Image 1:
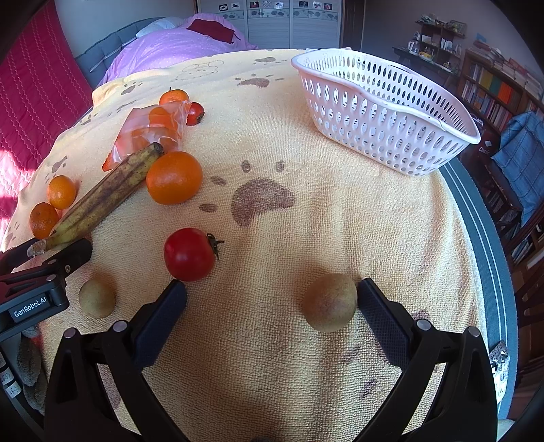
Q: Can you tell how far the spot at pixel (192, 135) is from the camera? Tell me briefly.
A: 19.5 cm, roughly.
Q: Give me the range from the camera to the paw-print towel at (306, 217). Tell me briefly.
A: Looks like 13.6 cm.
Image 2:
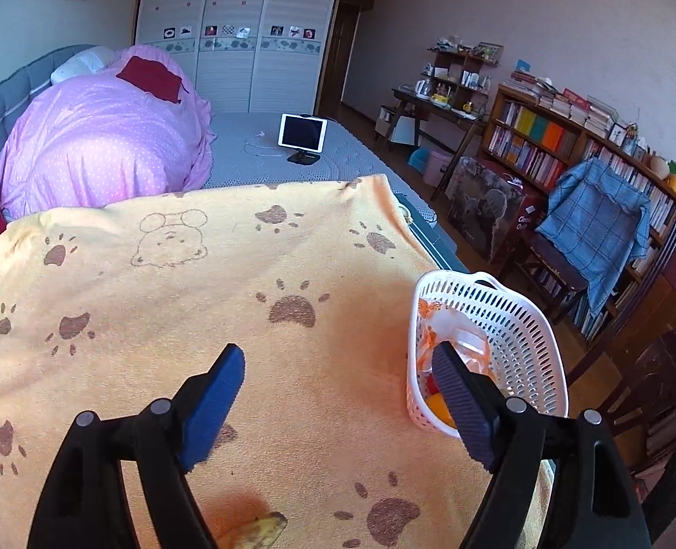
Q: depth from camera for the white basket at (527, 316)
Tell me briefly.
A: It's about 27.1 cm away.
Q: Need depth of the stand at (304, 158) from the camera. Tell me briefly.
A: Close to 144.1 cm.
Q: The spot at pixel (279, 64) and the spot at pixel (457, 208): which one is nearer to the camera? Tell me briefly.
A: The spot at pixel (457, 208), by the look of it.
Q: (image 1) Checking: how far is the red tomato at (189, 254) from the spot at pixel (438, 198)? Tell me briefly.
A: Estimated: 19.9 cm.
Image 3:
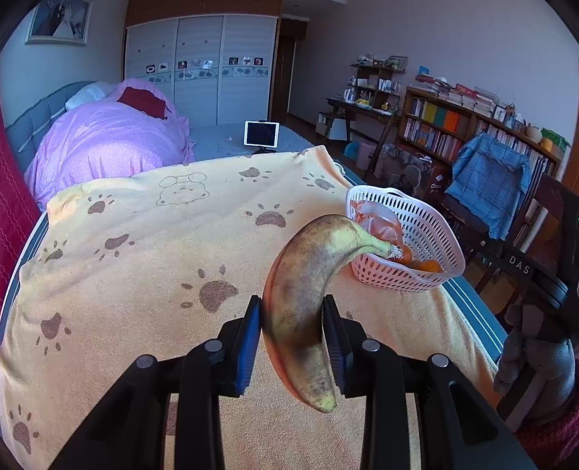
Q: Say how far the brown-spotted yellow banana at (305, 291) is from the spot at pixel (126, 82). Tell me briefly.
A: I get 240.1 cm.
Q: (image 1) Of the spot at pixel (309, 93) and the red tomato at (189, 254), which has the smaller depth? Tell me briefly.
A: It looks like the red tomato at (189, 254) is nearer.
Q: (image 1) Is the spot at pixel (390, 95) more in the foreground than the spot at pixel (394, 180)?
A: No
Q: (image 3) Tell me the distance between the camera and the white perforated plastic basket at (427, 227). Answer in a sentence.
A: The white perforated plastic basket at (427, 227) sits about 33.0 cm away.
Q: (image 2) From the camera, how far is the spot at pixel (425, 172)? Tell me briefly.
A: 258.5 cm from the camera.
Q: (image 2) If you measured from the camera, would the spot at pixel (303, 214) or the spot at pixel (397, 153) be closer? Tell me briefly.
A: The spot at pixel (303, 214) is in front.
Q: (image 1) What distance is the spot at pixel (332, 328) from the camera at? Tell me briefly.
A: It's about 8.8 cm away.
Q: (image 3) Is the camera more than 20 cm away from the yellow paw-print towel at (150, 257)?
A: Yes
